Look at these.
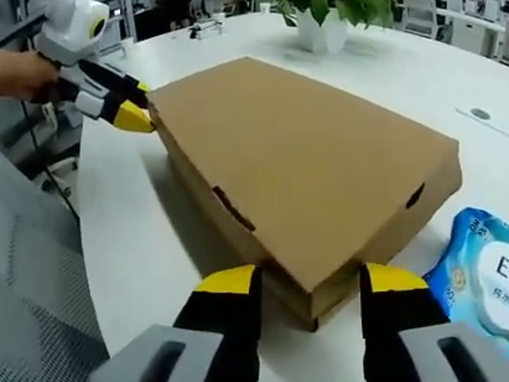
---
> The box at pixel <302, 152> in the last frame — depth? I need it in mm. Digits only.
156
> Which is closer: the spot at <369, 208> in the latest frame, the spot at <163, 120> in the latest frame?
spot at <369, 208> in the latest frame
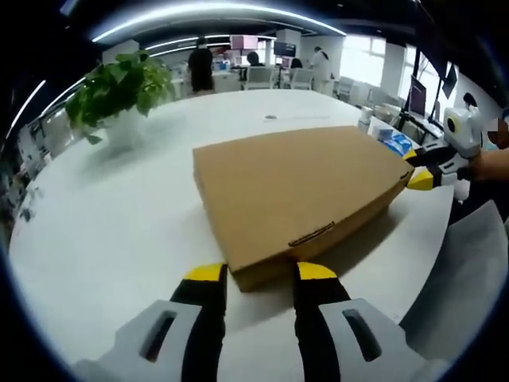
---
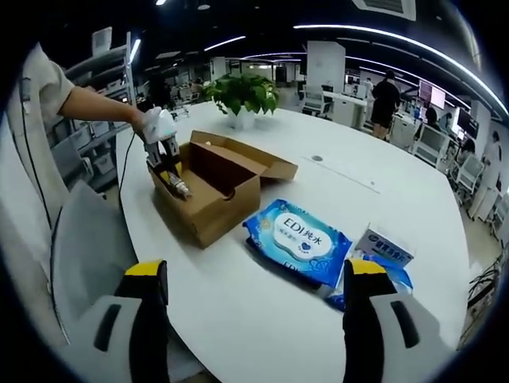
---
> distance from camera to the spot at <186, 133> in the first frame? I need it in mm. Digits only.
196
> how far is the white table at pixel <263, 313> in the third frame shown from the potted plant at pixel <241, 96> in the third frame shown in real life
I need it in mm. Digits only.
780
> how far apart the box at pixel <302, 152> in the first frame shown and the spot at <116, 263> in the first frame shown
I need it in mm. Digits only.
209
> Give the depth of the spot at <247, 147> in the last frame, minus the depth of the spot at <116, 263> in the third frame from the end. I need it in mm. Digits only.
310
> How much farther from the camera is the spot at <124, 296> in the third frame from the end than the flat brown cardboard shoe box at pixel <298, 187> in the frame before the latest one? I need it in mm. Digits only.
66
